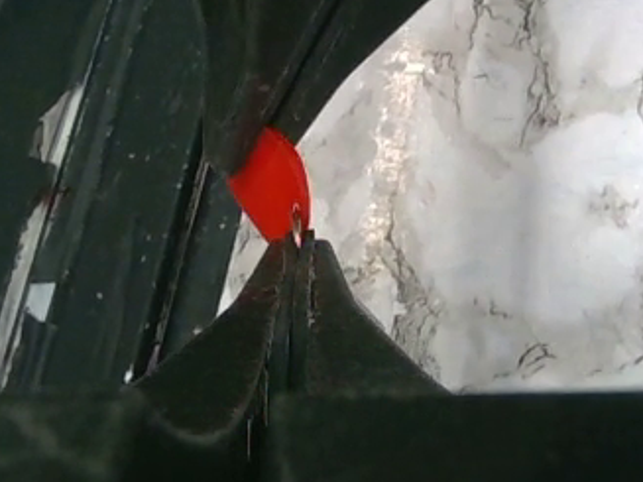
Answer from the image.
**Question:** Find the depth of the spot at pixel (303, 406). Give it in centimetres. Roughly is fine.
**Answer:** Somewhere near 4 cm.

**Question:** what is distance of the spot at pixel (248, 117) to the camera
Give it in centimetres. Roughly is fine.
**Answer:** That's 15 cm.

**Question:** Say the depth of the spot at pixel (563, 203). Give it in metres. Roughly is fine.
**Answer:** The camera is 0.28 m from the spot at pixel (563, 203).

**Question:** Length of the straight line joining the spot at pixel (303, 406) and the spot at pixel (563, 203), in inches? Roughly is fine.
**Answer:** It comes to 10 in.

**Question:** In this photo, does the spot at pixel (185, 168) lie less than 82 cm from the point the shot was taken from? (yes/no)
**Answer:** Yes

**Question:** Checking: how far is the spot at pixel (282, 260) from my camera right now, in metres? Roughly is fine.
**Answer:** It's about 0.13 m away.

